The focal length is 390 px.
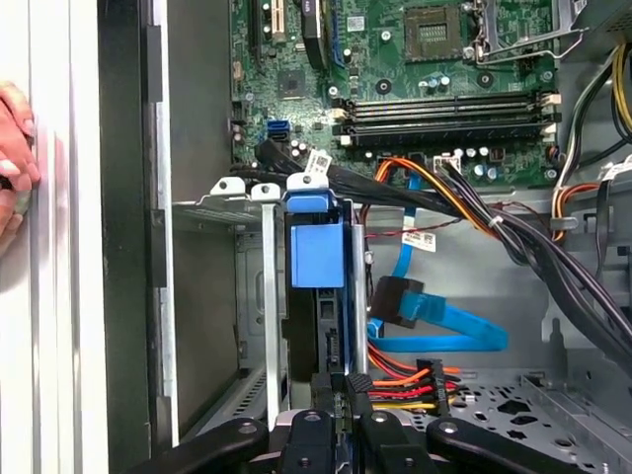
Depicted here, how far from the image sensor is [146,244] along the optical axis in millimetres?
157

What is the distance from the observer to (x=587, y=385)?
0.264 metres

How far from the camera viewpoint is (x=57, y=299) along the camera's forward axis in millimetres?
354

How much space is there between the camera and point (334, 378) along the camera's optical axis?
0.160m

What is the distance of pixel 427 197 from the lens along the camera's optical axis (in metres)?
0.249

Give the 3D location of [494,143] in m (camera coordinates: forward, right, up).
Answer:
(0.289, 0.134, 0.073)

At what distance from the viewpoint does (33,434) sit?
1.162ft

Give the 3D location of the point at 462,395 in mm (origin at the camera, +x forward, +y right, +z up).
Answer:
(280, 107, -111)

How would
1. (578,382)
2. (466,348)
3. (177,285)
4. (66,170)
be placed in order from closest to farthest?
1. (466,348)
2. (177,285)
3. (578,382)
4. (66,170)

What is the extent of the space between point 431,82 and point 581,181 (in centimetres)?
13.4

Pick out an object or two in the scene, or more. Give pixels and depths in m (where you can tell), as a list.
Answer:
- blue data cable [434,344]
- disk [332,326]: 0.168 m
- drive cage [233,200]: 0.183 m

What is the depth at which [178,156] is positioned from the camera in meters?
0.197

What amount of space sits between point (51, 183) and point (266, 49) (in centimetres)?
23.0

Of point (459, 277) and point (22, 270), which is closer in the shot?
point (459, 277)

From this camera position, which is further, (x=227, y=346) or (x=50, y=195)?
(x=50, y=195)

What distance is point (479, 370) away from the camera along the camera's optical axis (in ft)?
1.010

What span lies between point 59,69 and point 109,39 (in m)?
0.261

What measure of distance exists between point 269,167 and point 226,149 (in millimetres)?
47
